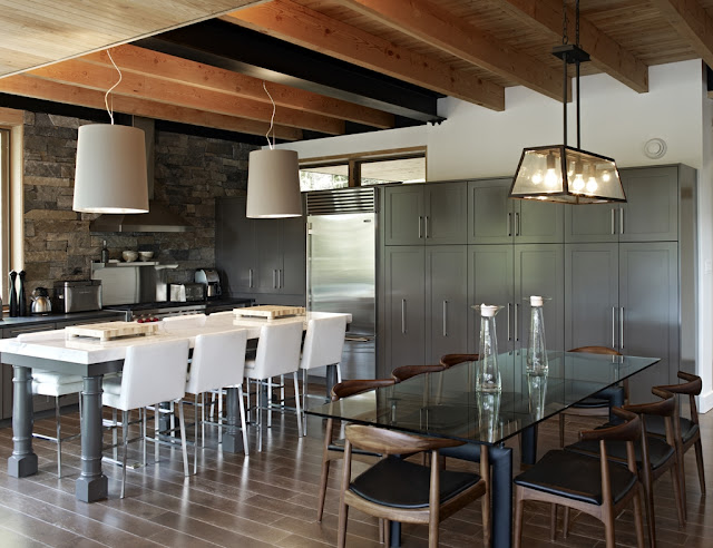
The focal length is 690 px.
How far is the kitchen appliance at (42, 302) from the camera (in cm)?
634.0
